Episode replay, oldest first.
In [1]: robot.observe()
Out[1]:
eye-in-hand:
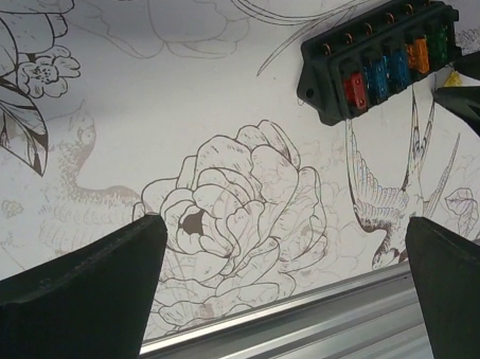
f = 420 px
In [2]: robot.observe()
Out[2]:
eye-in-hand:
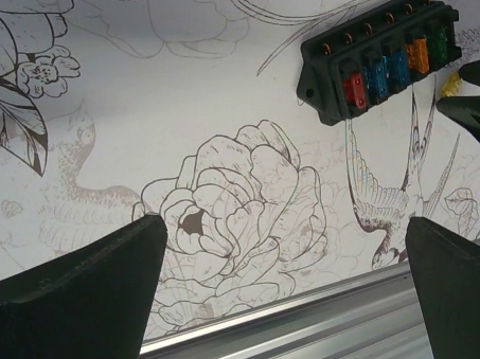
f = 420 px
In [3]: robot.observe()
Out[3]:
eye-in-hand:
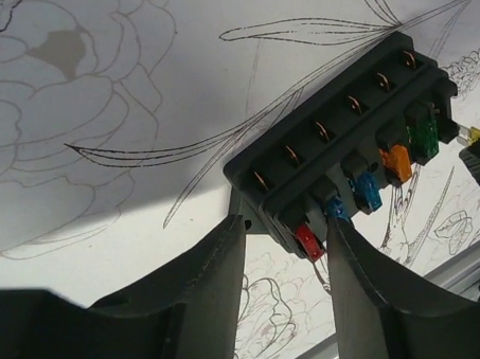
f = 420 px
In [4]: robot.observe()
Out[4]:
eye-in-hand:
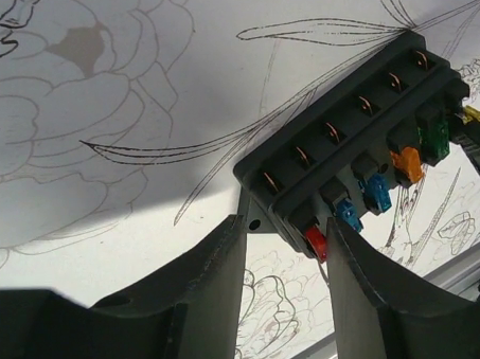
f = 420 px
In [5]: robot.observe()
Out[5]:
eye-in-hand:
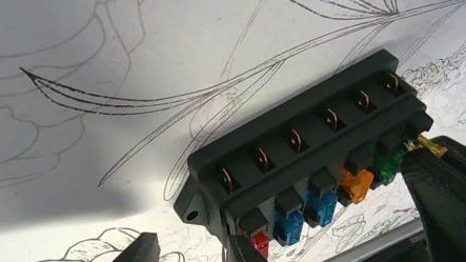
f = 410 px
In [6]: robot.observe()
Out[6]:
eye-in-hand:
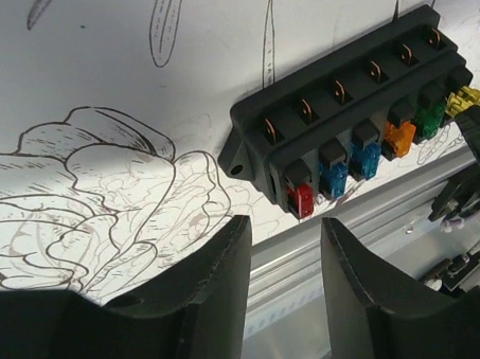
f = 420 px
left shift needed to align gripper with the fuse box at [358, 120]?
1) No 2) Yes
1
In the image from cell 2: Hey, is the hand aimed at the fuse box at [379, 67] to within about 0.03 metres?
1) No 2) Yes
1
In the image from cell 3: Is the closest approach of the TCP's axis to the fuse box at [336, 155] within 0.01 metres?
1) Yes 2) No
2
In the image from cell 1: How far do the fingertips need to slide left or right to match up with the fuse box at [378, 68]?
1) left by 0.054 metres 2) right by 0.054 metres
2
